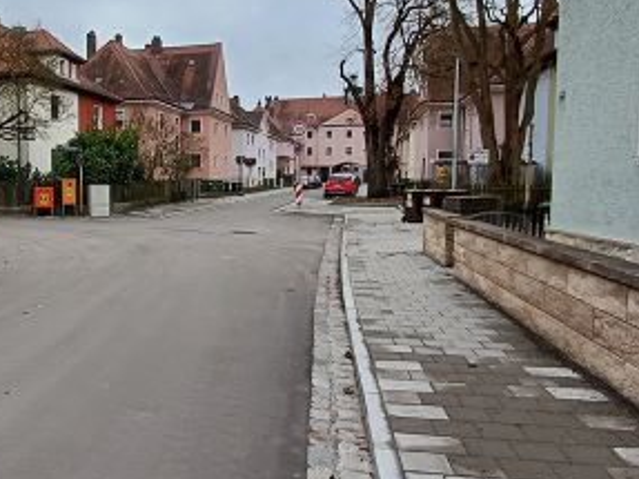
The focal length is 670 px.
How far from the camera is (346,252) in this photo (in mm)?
13868

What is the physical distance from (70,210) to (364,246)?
14.7 meters

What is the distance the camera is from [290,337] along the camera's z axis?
7072mm

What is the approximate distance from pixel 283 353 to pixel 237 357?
19.7 inches

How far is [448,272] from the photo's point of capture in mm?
10934

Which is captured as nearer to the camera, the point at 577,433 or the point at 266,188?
the point at 577,433

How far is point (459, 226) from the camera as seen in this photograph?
34.0 feet

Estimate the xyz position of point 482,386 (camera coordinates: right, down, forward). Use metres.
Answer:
(1.17, 1.09, 5.28)

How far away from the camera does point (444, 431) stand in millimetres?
4364

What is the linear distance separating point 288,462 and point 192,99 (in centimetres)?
4993

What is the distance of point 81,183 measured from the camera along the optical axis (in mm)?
25201

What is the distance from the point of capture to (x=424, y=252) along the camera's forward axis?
13.3 m

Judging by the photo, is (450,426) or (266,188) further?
(266,188)

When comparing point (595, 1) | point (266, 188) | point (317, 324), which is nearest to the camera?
point (317, 324)

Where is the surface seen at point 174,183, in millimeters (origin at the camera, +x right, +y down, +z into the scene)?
(-7606, -2926, 33942)

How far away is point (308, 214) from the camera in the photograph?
27.6 metres

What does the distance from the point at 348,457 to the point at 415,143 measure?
5236 centimetres

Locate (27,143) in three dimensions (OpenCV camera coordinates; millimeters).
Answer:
(-15002, -4946, 32218)

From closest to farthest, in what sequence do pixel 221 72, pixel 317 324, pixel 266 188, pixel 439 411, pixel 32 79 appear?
1. pixel 439 411
2. pixel 317 324
3. pixel 32 79
4. pixel 221 72
5. pixel 266 188

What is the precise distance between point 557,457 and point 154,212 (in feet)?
80.3

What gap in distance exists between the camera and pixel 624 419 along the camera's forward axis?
15.4 ft

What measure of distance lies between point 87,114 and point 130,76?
10.4 m

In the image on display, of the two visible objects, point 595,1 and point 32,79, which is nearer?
point 595,1
